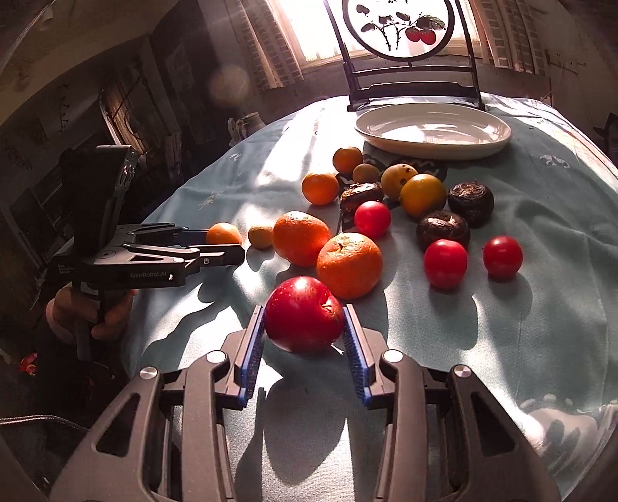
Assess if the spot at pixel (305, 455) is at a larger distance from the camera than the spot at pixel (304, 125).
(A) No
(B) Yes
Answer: A
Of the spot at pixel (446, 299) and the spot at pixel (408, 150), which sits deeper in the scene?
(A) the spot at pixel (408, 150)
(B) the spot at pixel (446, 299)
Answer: A
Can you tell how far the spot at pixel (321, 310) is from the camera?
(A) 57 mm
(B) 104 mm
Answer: B
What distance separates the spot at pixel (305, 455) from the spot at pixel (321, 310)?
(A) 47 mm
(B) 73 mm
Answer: B
